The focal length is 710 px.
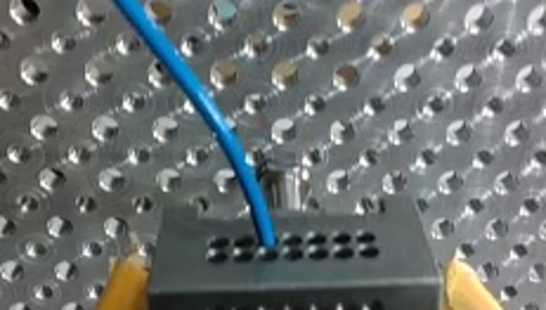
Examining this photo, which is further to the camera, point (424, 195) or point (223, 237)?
point (424, 195)

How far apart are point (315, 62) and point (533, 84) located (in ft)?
0.241

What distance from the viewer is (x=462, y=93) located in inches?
9.39

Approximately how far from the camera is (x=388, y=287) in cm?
10.3

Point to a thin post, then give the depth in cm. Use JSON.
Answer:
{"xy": [291, 190], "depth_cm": 24.6}

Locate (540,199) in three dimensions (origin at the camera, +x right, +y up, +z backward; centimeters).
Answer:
(9.8, -1.7, -26.0)

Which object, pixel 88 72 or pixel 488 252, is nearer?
pixel 88 72

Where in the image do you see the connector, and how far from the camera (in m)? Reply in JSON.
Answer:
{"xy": [294, 270], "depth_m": 0.106}

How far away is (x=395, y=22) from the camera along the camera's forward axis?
227 millimetres

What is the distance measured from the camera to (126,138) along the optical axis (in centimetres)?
24.4

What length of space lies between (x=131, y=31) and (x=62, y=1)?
2.2cm

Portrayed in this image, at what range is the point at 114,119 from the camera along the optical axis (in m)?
0.241

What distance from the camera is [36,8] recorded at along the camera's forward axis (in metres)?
0.226

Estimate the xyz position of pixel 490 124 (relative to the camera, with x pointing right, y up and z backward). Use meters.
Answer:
(0.075, 0.011, -0.245)

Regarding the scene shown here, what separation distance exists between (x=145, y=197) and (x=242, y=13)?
7.7 centimetres

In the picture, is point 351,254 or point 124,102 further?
point 124,102

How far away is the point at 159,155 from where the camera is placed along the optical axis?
0.813ft

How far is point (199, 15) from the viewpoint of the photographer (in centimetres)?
22.5

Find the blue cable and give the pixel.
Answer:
[171,67]

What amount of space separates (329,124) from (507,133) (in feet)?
0.204
